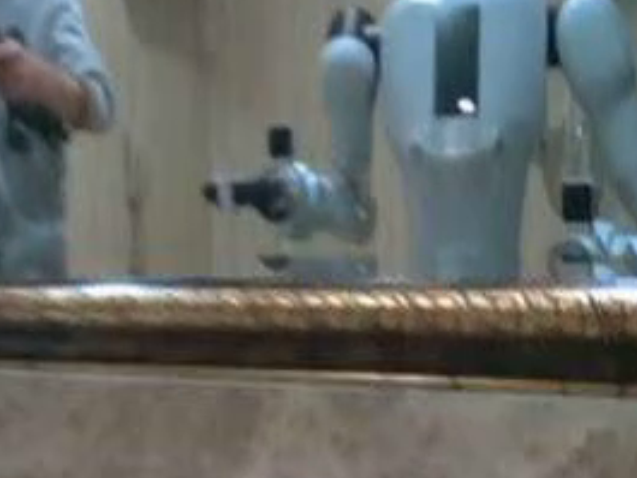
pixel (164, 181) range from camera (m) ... 1.82
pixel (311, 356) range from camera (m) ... 0.57
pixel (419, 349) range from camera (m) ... 0.54
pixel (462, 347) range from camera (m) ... 0.53
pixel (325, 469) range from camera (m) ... 0.57
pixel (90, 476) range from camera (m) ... 0.63
